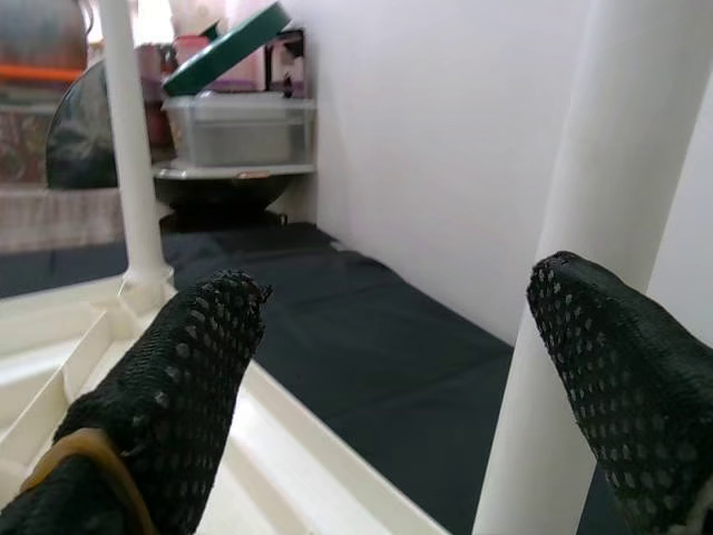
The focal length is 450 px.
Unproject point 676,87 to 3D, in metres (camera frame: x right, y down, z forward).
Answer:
(0.084, -0.045, 0.118)

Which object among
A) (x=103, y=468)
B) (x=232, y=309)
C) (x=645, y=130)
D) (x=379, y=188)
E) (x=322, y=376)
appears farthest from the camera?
(x=379, y=188)

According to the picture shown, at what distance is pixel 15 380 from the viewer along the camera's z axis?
0.36m

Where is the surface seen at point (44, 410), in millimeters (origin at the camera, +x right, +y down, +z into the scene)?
(-212, 103, 303)

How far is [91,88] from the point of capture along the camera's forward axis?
3.531 feet

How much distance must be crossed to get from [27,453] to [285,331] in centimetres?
25.0

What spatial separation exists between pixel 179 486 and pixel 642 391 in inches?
2.60

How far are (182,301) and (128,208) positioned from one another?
1.453 ft

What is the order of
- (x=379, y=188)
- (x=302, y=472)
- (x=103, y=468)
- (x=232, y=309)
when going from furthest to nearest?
(x=379, y=188) > (x=302, y=472) > (x=232, y=309) > (x=103, y=468)

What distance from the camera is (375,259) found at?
779 millimetres

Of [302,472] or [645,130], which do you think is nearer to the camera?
[645,130]

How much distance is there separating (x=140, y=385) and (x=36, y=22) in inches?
51.90

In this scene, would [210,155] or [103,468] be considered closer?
[103,468]

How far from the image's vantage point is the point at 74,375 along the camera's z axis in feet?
1.12

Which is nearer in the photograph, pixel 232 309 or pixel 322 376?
pixel 232 309

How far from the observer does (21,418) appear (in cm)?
28.6

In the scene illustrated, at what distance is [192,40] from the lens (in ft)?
3.45

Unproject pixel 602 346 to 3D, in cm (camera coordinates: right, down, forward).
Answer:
(4.0, 1.4, 7.3)

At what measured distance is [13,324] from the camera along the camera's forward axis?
416 mm

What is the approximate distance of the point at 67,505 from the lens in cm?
5.2

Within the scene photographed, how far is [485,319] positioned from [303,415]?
0.999 feet

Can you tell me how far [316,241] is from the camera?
0.81m

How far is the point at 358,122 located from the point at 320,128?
138 millimetres
